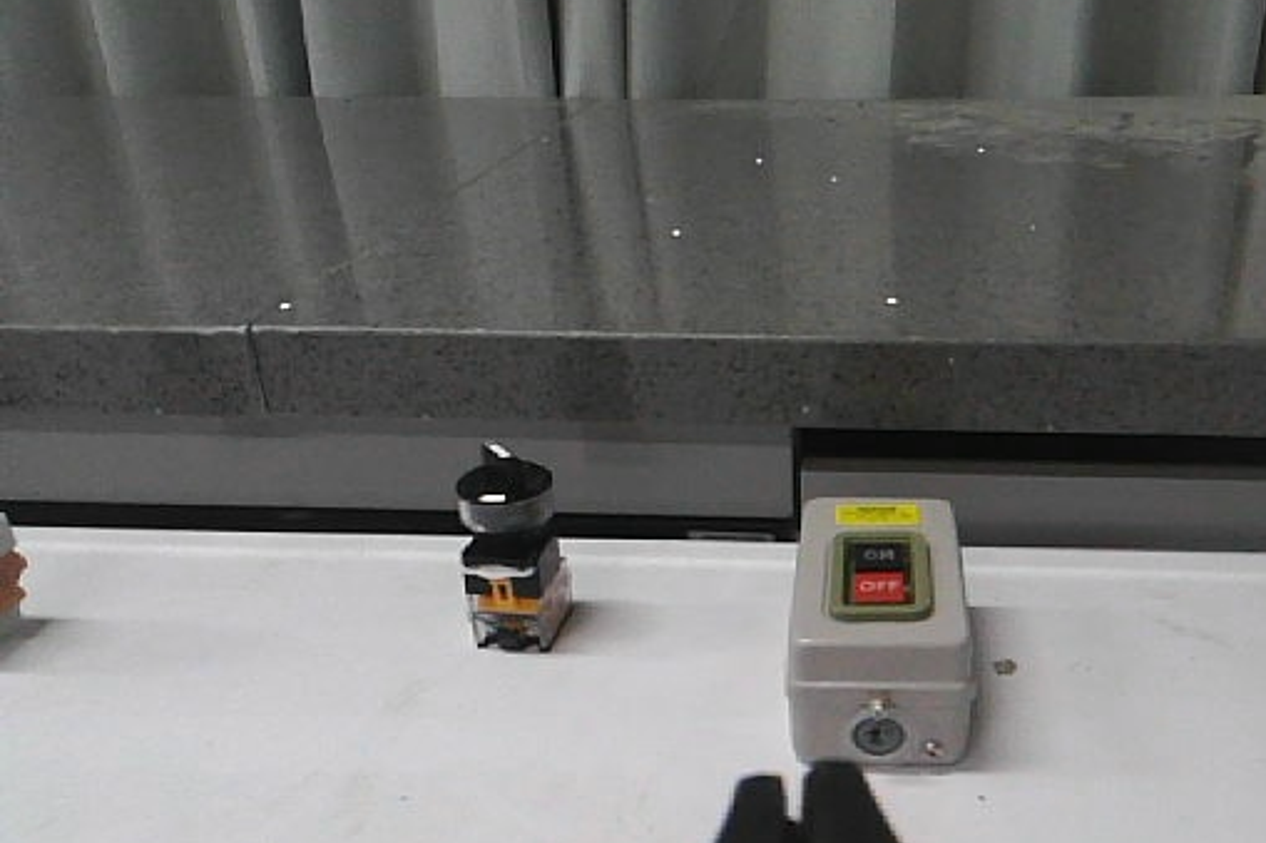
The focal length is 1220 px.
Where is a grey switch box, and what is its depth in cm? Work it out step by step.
Pixel: (881, 692)
Edge pixels: (790, 630), (972, 634)
Size in the image = √((972 - 790)² + (634 - 630)²) = 182 px
Real size ≈ 5.7 cm
Distance = focal length × real size / size in the image = 1220 × 5.7 / 182 = 38.2 cm
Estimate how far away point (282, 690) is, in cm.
44.6
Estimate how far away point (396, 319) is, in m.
0.52
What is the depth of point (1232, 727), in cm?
41.9
